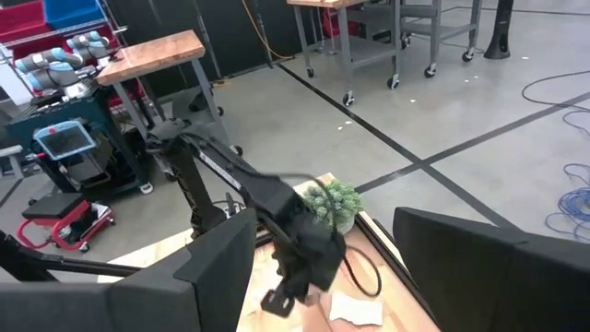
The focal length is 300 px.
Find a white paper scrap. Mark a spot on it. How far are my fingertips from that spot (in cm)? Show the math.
Where the fingertips would meet: at (324, 218), depth ≈ 10.9 cm
White paper scrap: at (361, 312), depth ≈ 62.0 cm
Forward = object depth - fingertip depth = 62.0 - 10.9 = 51.1 cm
Right of the fingertips ≈ 12.7 cm
Down from the fingertips ≈ 28.3 cm
Total distance = √(forward² + right² + down²) = √(51.1² + 12.7² + 28.3²) = 59.8 cm
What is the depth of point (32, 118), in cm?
202.4
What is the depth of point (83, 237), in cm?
209.6
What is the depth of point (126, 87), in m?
2.322
